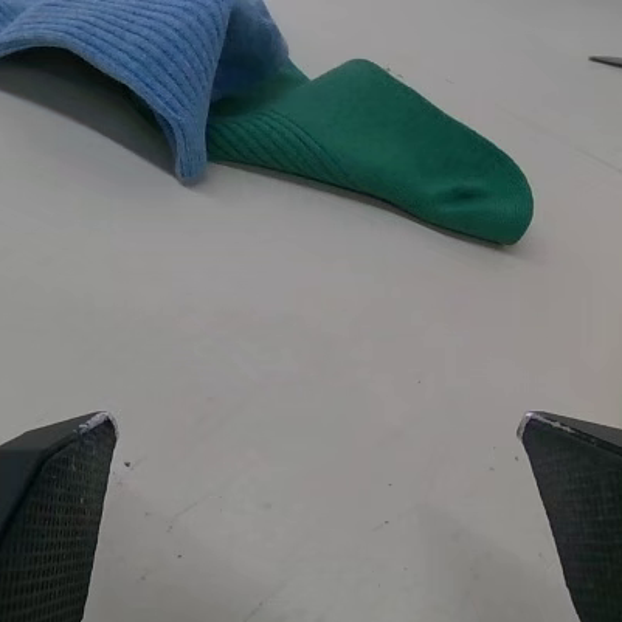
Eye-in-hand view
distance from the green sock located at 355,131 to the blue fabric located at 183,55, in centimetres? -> 6.3
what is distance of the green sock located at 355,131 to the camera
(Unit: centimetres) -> 21.0
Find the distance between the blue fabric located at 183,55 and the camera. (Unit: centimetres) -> 18.7
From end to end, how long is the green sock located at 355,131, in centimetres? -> 10.6
